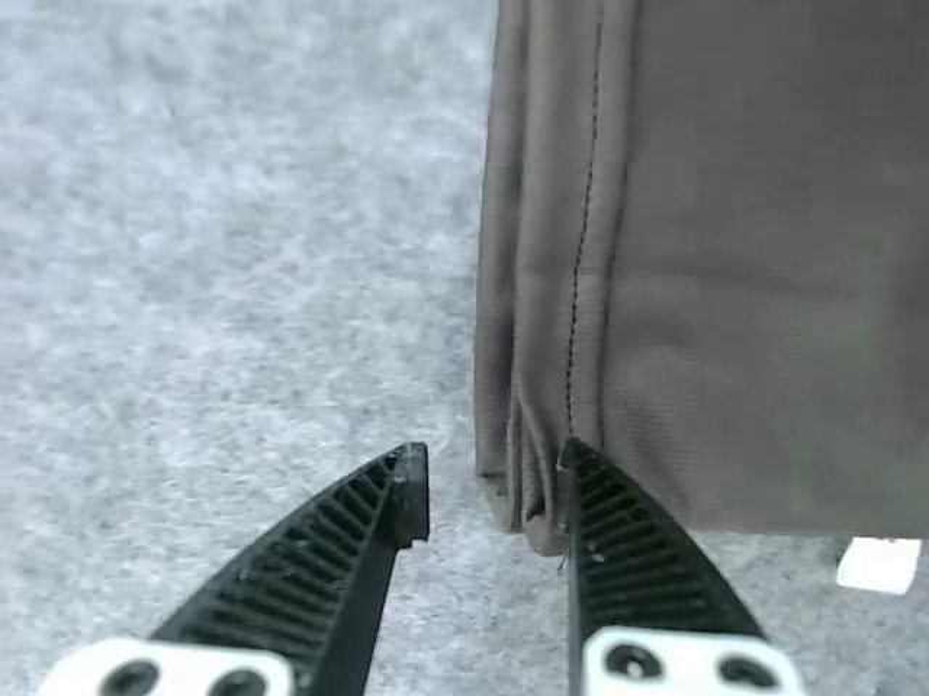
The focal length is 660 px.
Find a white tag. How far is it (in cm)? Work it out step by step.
Location: (876, 564)
Edge pixels: (841, 557), (916, 568)
Size in the image = √((916 - 841)² + (568 - 557)²) = 76 px
Physical size ≈ 1.5 cm
Distance = focal length · physical size / size in the image = 660 · 1.5 / 76 = 13.0 cm
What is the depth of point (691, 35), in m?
0.114
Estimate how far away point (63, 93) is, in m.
0.120
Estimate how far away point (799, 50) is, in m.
0.114
